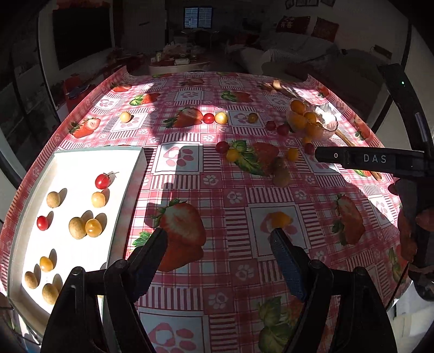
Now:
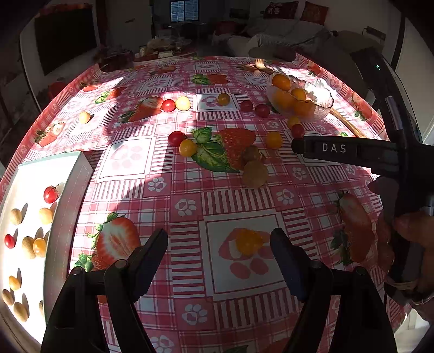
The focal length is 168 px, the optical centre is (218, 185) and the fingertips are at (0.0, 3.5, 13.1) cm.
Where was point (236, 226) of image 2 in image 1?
[269, 211]
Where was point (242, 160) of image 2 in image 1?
[271, 167]
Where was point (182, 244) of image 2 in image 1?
[234, 222]
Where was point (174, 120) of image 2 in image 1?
[214, 131]
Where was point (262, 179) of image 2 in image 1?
[286, 182]
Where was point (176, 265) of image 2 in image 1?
[231, 236]
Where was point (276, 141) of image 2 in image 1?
[294, 155]
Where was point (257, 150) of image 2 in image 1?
[282, 161]
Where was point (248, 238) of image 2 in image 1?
[278, 219]
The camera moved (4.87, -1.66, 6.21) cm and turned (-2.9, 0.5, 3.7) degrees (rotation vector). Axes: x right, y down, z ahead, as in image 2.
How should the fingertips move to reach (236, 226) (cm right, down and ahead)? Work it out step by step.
Match in image 1: (269, 211)
Lens distortion: too large to triangulate
Depth ~ 14.0 cm
Right of the camera = (x - centre x) * depth / focal length = (236 - 218) * 14.0 / 168 = 1.5 cm
Down from the camera = (y - centre y) * depth / focal length = (226 - 185) * 14.0 / 168 = 3.4 cm
From the fingertips = (right, down, depth) - fingertips = (1.5, 3.4, 14.0) - (0.0, 3.5, 13.1) = (1.5, -0.1, 0.9) cm
Is that point where the fingertips would close? maybe
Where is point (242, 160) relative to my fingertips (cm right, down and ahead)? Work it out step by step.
Match in image 1: (271, 167)
Lens distortion: too large to triangulate
Depth ~ 17.3 cm
Right of the camera = (x - centre x) * depth / focal length = (242 - 218) * 17.3 / 168 = 2.5 cm
Down from the camera = (y - centre y) * depth / focal length = (160 - 185) * 17.3 / 168 = -2.6 cm
From the fingertips = (right, down, depth) - fingertips = (2.5, -2.6, 17.3) - (0.0, 3.5, 13.1) = (2.5, -6.1, 4.2) cm
Is that point where the fingertips would close? no
